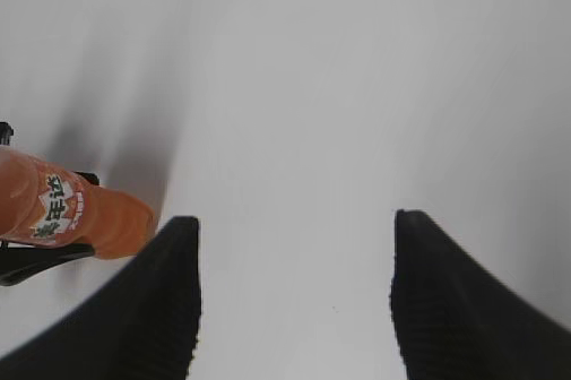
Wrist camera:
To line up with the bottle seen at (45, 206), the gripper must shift left.
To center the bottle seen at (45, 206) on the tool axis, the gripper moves 16.6cm to the left and 12.3cm down.
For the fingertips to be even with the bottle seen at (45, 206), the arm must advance 23.0cm.
